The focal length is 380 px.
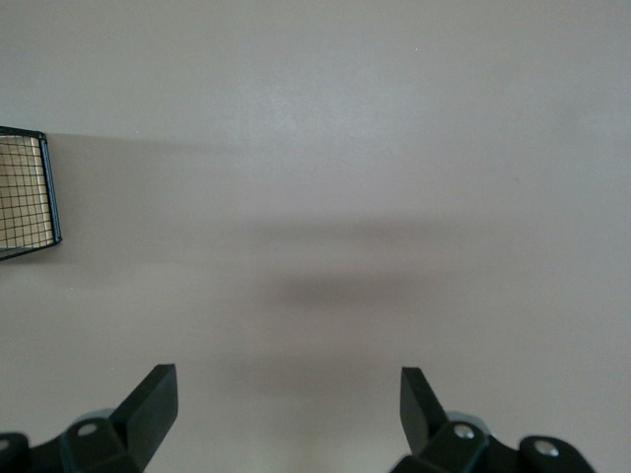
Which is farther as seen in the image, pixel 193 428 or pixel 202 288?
pixel 193 428

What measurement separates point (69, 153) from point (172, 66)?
0.623ft

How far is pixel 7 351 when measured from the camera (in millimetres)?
583

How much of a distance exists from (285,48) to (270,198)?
0.198m

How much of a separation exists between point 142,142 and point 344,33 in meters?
0.308

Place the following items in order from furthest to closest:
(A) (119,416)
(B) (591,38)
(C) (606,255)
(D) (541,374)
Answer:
(D) (541,374)
(C) (606,255)
(B) (591,38)
(A) (119,416)

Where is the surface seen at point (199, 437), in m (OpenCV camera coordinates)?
(-0.189, 0.318, 0.604)

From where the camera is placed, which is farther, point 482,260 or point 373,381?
point 373,381

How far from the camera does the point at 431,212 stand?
53.1cm

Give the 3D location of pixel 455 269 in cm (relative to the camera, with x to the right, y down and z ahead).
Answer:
(19.7, 4.5, 54.5)

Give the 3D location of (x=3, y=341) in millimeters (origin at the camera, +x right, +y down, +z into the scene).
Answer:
(-483, 159, 581)

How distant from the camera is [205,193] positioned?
0.534 meters

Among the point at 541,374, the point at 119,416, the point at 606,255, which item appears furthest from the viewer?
the point at 541,374

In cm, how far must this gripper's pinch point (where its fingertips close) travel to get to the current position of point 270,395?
46.7

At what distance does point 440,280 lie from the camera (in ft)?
1.801

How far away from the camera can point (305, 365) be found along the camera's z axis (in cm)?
57.8

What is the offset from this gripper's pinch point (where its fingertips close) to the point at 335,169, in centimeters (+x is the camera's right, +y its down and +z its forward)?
(3.5, -15.3, 36.0)

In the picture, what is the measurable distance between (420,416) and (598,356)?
60.3 cm

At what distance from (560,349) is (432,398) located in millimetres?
563

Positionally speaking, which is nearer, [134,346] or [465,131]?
[465,131]

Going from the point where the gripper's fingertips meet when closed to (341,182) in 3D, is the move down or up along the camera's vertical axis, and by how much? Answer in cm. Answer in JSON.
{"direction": "up", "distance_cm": 13.6}

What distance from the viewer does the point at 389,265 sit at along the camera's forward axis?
54.7cm

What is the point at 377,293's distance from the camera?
0.554 m

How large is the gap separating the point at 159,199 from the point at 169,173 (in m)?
0.039

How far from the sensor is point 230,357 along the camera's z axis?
22.74 inches

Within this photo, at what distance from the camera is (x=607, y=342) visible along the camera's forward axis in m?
0.561

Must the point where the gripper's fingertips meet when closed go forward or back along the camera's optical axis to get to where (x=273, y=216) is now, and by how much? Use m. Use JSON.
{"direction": "forward", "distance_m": 0.373}
